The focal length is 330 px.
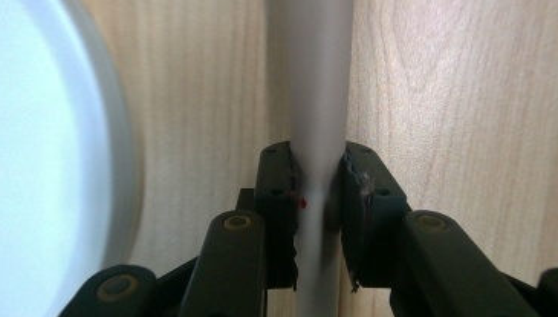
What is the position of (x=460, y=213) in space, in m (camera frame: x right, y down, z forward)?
(0.064, 0.019, 0.114)

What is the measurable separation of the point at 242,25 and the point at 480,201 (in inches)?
4.05

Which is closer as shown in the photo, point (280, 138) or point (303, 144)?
point (303, 144)

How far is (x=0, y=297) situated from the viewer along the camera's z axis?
0.414ft

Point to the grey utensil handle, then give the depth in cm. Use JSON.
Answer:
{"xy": [317, 114], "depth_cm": 8.4}

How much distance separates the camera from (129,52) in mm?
121

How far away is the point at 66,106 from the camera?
114mm

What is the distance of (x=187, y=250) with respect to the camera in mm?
127

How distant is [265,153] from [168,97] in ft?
0.166

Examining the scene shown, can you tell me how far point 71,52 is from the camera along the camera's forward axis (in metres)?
0.112

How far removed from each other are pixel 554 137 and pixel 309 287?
0.311 ft

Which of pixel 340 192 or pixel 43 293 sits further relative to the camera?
pixel 43 293

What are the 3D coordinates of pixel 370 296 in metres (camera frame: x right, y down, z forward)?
(0.033, 0.050, 0.120)

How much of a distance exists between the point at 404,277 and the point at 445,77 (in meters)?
0.072

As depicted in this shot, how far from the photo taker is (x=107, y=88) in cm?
11.7

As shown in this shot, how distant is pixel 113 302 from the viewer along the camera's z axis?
5.6 cm

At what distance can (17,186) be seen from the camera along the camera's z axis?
0.120 meters
